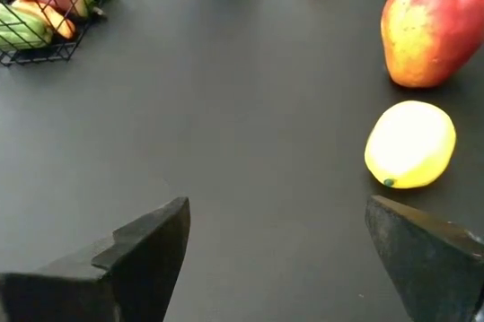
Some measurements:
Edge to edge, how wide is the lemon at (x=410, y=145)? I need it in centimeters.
5.3 cm

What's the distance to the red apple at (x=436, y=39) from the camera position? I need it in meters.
0.209 m

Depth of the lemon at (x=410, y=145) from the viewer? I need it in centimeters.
18.8 cm

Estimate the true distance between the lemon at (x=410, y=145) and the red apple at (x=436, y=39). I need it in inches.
3.4 in

